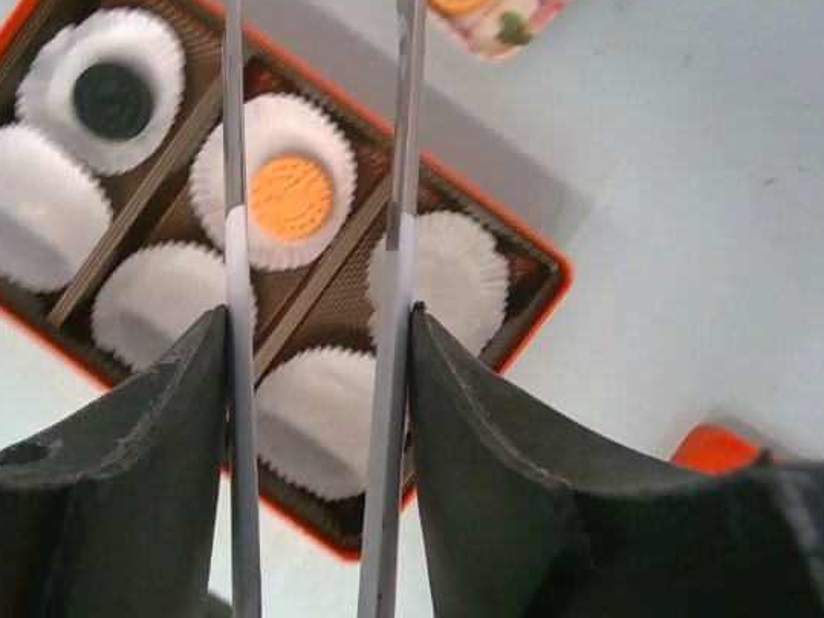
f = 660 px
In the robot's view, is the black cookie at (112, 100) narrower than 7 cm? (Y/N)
Y
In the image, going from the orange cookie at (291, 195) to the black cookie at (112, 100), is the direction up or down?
up
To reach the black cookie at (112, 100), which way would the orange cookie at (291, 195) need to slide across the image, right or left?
left
